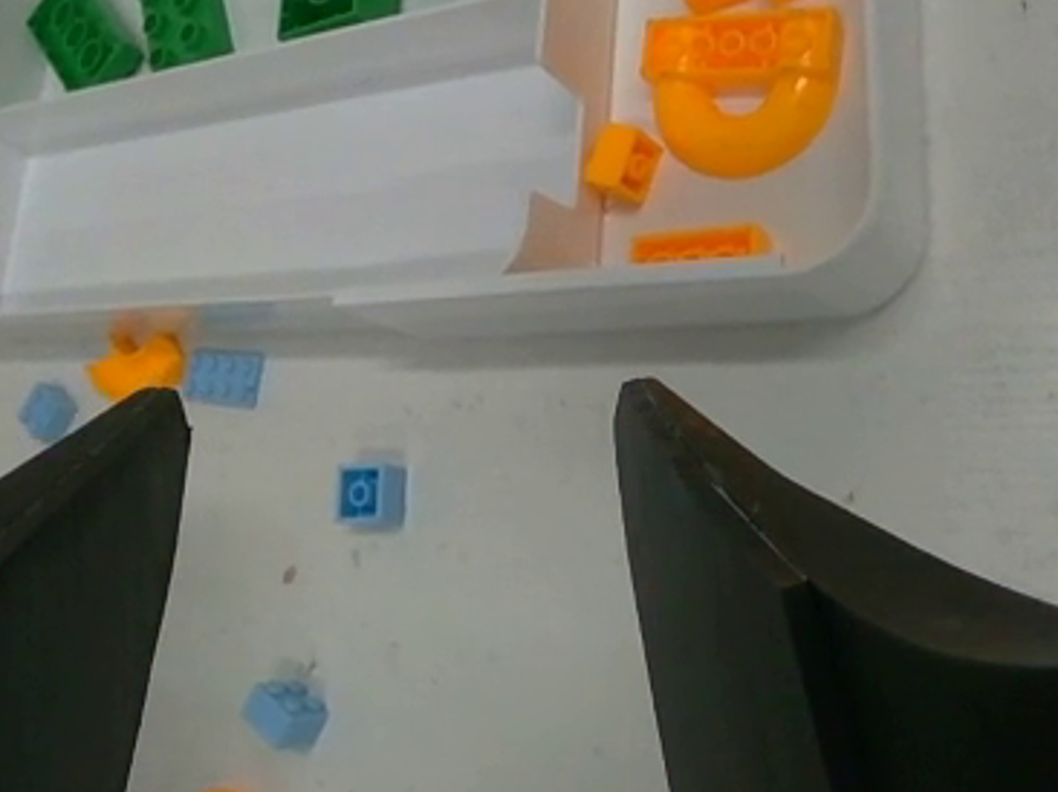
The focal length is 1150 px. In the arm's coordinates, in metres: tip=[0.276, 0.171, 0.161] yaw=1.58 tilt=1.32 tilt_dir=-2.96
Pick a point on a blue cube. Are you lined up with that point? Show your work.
Blue cube: at (290, 715)
Spot straight below the gripper: (772, 536)
Error right in the image ~ -0.129 m
Error up in the image ~ -0.035 m
Image right, in the arm's axes = (cos(yaw), sin(yaw)) = (cos(1.58), sin(1.58)) = (-0.009, 1.000)
Image up, in the arm's axes = (-sin(yaw), cos(yaw)) = (-1.000, -0.009)
Move = error right * image right + error up * image up = -0.129 * (-0.009, 1.000) + (-0.035) * (-1.000, -0.009) = (0.036, -0.129) m
Target = tip + move = (0.276, 0.171) + (0.036, -0.129) = (0.312, 0.042) m
Length of the move = sqrt(0.036**2 + (-0.129)**2) = 0.134 m
Lined up (within 0.02 m)? 0.134 >= 0.02, so no
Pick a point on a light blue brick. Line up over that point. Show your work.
Light blue brick: at (224, 380)
Spot straight below the gripper: (772, 536)
Error right in the image ~ -0.166 m
Error up in the image ~ 0.064 m
Image right, in the arm's axes = (cos(yaw), sin(yaw)) = (cos(1.58), sin(1.58)) = (-0.009, 1.000)
Image up, in the arm's axes = (-sin(yaw), cos(yaw)) = (-1.000, -0.009)
Move = error right * image right + error up * image up = -0.166 * (-0.009, 1.000) + 0.064 * (-1.000, -0.009) = (-0.063, -0.167) m
Target = tip + move = (0.276, 0.171) + (-0.063, -0.167) = (0.213, 0.004) m
Length of the move = sqrt((-0.063)**2 + (-0.167)**2) = 0.178 m
Lined up to begin with (within 0.02 m)? 0.178 >= 0.02, so no
